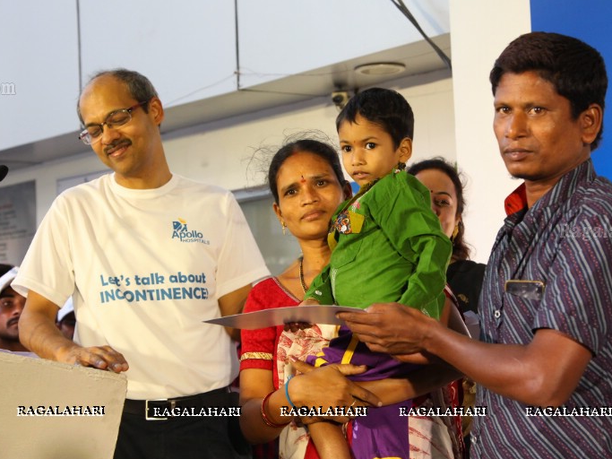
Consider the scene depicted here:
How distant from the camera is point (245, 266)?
280 cm

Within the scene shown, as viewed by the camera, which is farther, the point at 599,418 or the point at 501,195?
the point at 501,195

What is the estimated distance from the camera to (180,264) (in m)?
2.70

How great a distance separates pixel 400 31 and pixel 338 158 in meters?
1.68

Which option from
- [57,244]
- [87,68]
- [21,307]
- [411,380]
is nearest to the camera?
[411,380]

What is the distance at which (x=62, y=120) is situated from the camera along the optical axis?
6.07 meters

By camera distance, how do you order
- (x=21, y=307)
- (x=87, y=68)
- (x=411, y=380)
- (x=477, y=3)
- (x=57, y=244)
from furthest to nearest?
(x=87, y=68), (x=21, y=307), (x=477, y=3), (x=57, y=244), (x=411, y=380)

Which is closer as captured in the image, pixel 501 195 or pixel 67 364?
pixel 67 364

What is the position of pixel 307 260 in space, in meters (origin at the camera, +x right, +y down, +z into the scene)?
(0.01, 0.09, 2.65)

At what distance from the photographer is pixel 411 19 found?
13.7 feet

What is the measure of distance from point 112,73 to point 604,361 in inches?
69.0

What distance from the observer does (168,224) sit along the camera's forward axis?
2735 mm

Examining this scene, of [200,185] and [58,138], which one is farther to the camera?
[58,138]

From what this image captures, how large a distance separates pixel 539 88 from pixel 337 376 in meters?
0.87

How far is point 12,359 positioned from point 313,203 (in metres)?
1.11

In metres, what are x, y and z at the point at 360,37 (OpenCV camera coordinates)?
(0.26, -0.91, 4.42)

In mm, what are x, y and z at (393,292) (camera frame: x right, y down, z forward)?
(210, 151, 2246)

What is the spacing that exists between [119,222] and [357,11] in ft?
7.02

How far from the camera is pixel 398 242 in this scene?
2285mm

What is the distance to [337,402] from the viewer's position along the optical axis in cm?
217

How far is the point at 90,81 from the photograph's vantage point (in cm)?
282

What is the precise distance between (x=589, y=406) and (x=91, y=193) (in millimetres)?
1673

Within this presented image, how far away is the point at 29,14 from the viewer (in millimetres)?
6318
